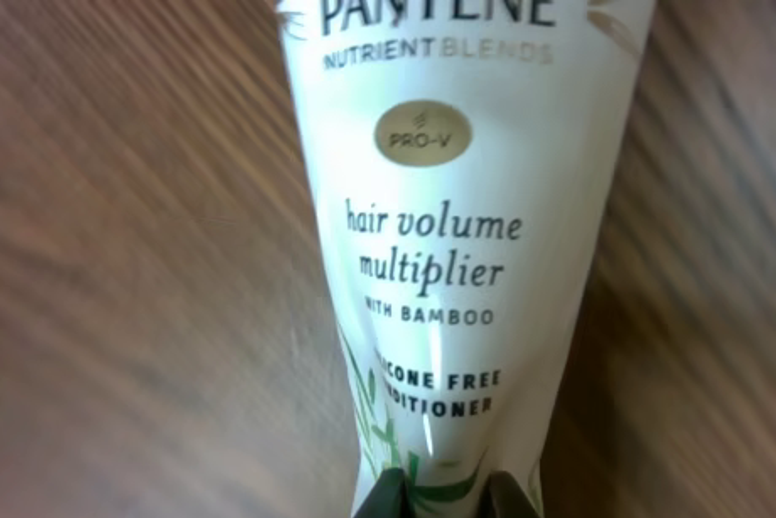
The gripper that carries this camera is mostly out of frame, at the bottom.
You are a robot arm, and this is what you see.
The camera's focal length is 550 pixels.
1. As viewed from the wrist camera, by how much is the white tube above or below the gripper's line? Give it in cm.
6.6 up
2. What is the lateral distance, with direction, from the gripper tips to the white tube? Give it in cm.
0.3 to the right
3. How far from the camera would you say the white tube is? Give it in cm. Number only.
7.8
